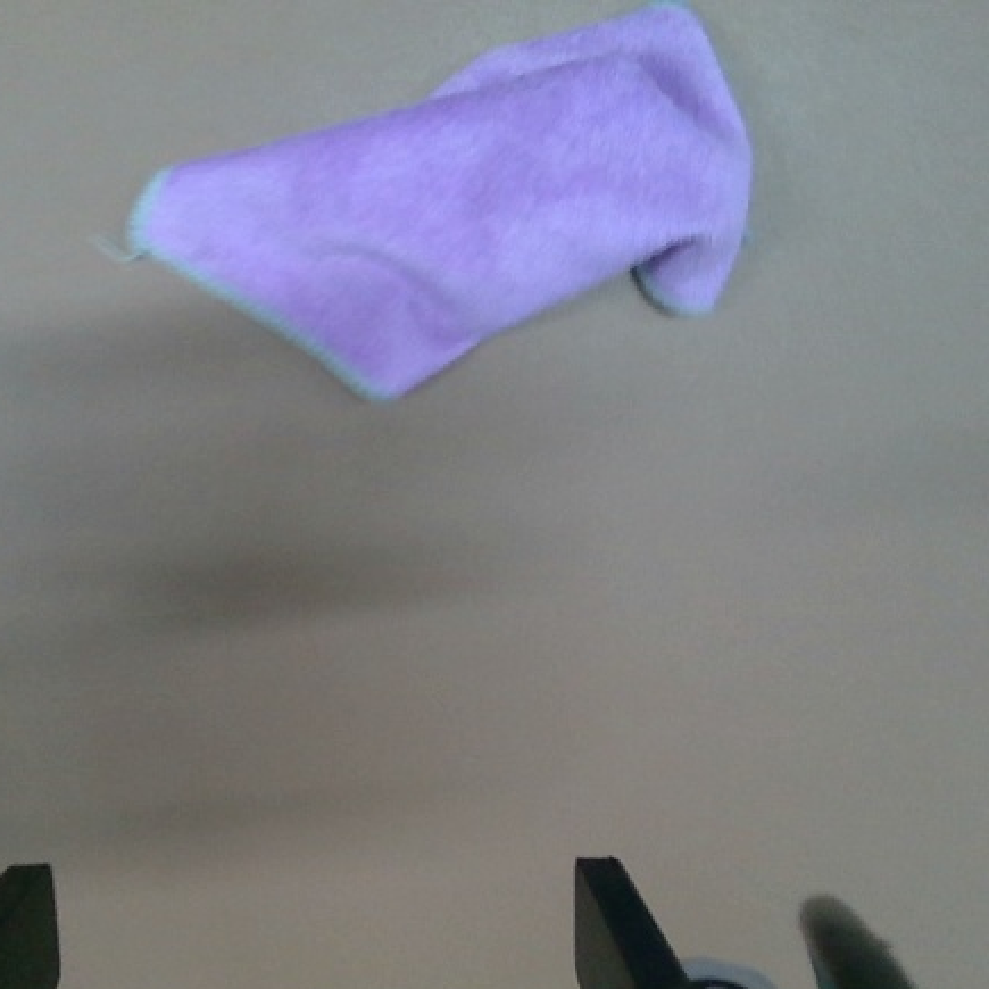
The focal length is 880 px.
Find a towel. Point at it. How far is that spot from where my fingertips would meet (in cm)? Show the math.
Where the fingertips would meet: pixel (318, 869), depth ≈ 16.4 cm
Towel: pixel (576, 160), depth ≈ 32.0 cm
Ahead = object depth - fingertip depth = 32.0 - 16.4 = 15.6 cm
Right of the fingertips ≈ 8.4 cm
Down from the fingertips ≈ -20.2 cm
Total distance = √(ahead² + right² + down²) = √(15.6² + 8.4² + (-20.2)²) = 26.9 cm
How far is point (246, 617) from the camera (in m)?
0.415
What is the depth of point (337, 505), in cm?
39.6
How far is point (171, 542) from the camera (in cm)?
40.5
